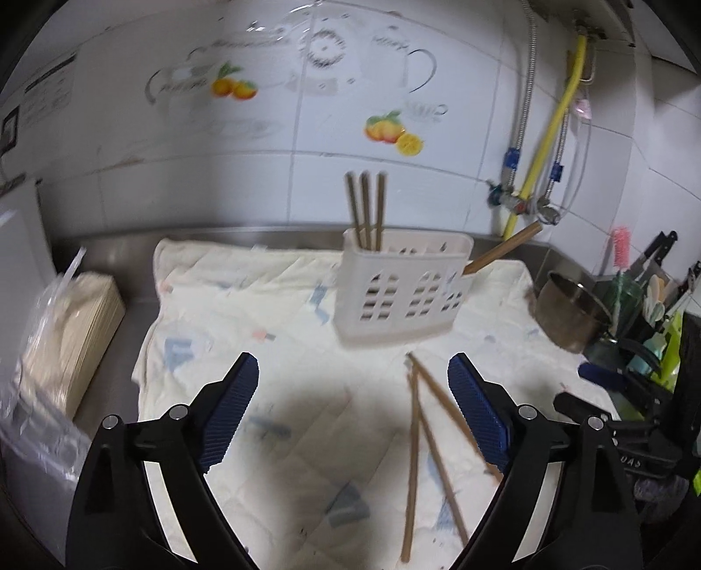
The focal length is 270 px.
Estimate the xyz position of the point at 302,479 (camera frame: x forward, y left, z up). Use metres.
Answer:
(0.196, 0.046, -0.180)

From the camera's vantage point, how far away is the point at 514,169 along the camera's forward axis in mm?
405

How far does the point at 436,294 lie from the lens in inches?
13.59

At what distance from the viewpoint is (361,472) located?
21.2cm

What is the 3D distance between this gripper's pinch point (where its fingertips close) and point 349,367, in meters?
0.209

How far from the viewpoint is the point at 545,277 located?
0.587 metres

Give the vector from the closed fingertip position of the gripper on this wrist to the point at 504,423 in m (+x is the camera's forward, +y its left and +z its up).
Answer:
(-0.066, -0.046, -0.008)

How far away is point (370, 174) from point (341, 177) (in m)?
0.047

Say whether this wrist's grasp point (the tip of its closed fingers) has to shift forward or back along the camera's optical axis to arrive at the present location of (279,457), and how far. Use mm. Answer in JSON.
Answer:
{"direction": "forward", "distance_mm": 81}

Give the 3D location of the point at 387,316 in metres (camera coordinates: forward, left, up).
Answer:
(0.339, -0.044, -0.042)

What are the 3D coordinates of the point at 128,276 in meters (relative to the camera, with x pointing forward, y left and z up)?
(0.333, 0.372, 0.011)

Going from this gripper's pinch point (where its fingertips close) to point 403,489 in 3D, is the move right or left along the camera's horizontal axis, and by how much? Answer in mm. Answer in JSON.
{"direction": "right", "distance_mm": 48}

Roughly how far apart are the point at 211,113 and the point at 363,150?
0.231 m

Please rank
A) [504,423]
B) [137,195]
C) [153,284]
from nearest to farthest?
[504,423] < [137,195] < [153,284]

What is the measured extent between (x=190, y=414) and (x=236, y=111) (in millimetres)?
369

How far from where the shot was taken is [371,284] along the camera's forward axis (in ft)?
0.996

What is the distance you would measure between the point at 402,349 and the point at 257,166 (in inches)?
13.02

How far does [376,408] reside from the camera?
27.9cm

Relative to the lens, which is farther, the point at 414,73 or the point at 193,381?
the point at 414,73

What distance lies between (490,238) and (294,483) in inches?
21.16

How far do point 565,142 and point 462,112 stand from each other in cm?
33.6

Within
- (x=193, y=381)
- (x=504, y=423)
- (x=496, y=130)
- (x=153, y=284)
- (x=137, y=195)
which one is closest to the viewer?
(x=504, y=423)

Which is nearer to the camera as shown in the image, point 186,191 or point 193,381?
point 193,381

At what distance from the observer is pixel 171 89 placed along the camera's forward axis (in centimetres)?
23.5

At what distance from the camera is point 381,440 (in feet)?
0.804

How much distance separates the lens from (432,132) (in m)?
0.374
